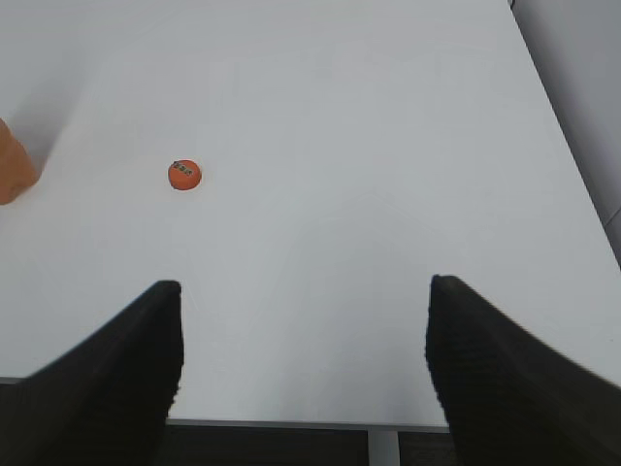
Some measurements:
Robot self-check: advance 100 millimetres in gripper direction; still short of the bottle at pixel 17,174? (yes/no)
Yes
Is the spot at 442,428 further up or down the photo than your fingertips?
Down
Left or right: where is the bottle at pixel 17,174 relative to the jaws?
Left
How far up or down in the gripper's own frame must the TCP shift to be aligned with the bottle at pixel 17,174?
67 millimetres down
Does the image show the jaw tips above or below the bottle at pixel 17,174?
Below
